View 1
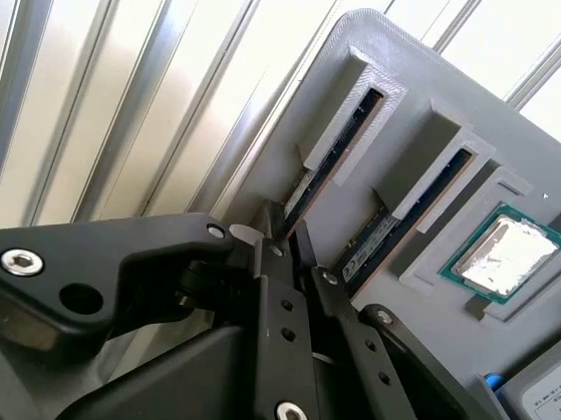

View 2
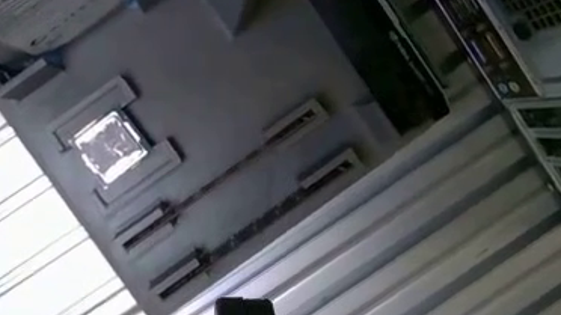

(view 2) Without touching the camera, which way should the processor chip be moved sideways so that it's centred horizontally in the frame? right
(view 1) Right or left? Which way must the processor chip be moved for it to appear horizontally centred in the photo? left
